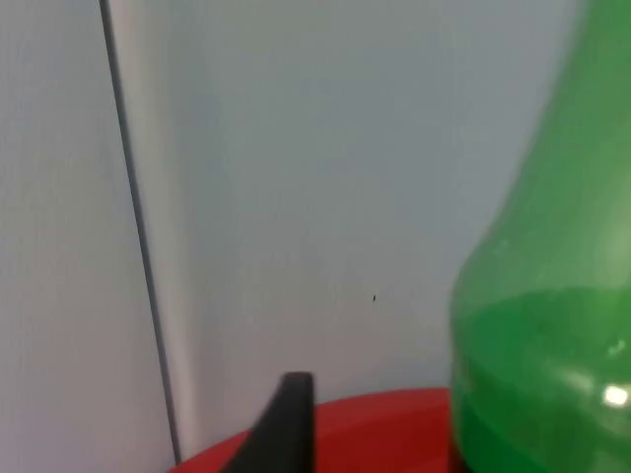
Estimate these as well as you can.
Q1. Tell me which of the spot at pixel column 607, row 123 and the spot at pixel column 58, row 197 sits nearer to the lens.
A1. the spot at pixel column 58, row 197

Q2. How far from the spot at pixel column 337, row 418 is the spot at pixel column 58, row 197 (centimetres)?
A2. 15.8 centimeters

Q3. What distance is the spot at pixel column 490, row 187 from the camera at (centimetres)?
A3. 32.2 centimeters

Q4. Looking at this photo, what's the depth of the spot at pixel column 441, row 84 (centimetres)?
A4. 28.4 centimeters

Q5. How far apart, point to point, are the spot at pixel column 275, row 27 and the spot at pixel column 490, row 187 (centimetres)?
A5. 14.8 centimeters

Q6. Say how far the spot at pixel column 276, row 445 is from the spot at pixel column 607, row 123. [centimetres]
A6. 31.9 centimeters

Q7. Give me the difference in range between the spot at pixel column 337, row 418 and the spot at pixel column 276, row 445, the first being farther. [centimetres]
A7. 19.9 centimeters

